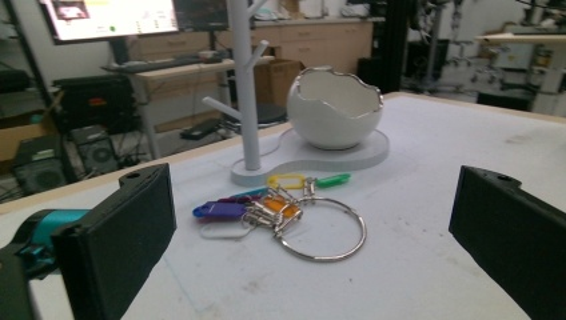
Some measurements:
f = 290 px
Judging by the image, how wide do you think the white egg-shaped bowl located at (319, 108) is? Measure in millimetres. 125mm
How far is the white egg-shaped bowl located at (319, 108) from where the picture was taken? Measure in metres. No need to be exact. 0.37m
